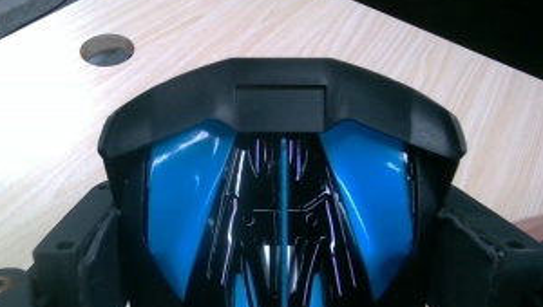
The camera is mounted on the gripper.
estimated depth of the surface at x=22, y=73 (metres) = 0.324
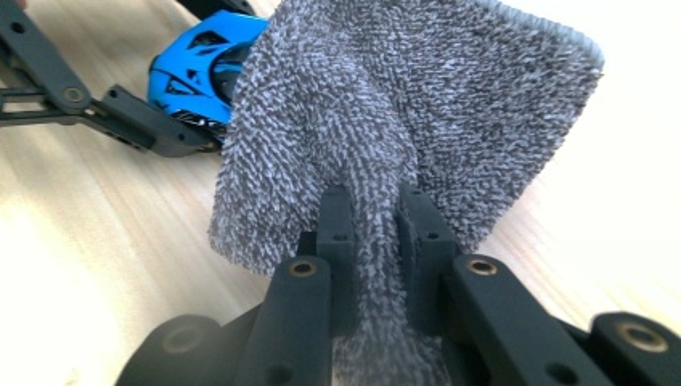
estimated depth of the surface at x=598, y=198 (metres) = 0.166
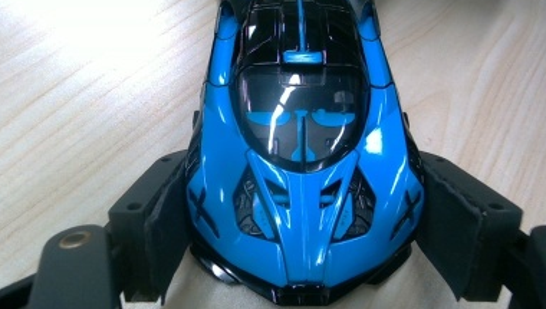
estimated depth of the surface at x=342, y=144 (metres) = 0.082
